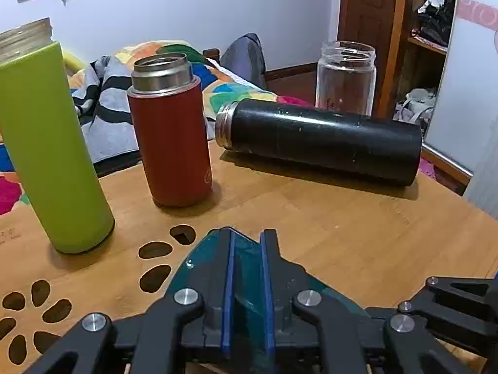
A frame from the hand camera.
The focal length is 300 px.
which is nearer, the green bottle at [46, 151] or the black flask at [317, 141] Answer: the green bottle
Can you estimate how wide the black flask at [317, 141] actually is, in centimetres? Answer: about 5.7 centimetres
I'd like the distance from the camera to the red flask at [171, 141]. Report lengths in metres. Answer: about 0.226 metres
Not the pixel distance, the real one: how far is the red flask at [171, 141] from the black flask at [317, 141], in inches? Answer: about 5.2 inches
